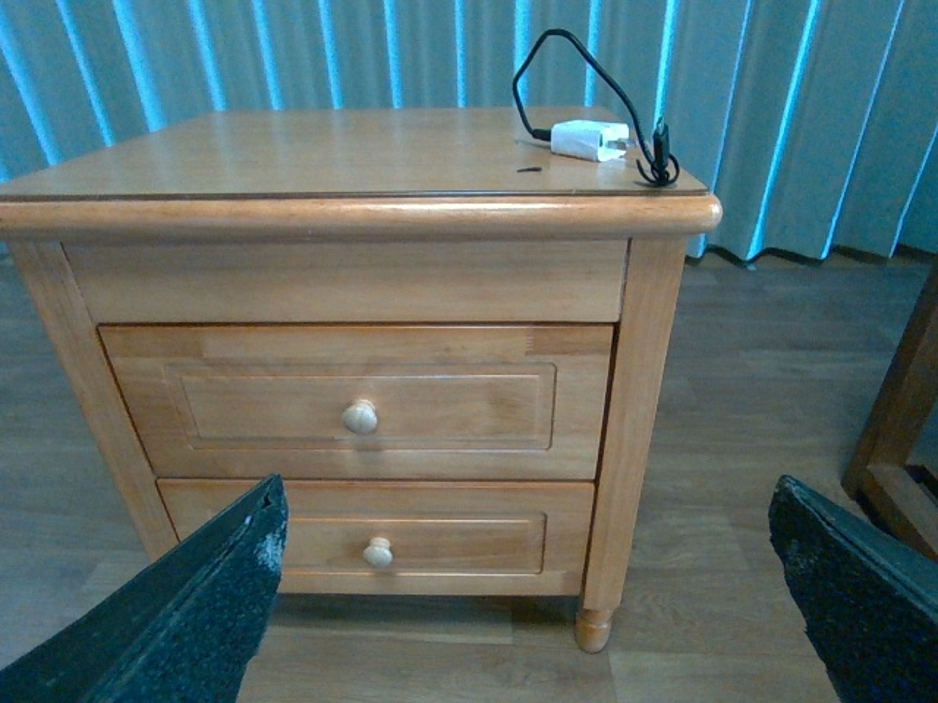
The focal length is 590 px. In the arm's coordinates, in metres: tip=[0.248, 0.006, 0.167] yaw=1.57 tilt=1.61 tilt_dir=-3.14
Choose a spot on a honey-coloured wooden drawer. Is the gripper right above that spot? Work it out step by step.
Honey-coloured wooden drawer: pixel (361, 404)
Where the gripper would land: below the image
Error right in the image ≈ -0.096 m
Error up in the image ≈ 0.292 m
Image right, in the arm's axes = (cos(yaw), sin(yaw)) = (cos(1.57), sin(1.57)) = (0.001, 1.000)
Image up, in the arm's axes = (-sin(yaw), cos(yaw)) = (-1.000, 0.001)
Move = error right × image right + error up × image up = -0.096 × (0.001, 1.000) + 0.292 × (-1.000, 0.001) = (-0.292, -0.096) m
Target = tip + move = (0.248, 0.006) + (-0.292, -0.096) = (-0.044, -0.090) m
Distance to move = √((-0.292)² + (-0.096)²) = 0.307 m
Lined up (within 0.02 m)? 0.307 ≥ 0.02, so no
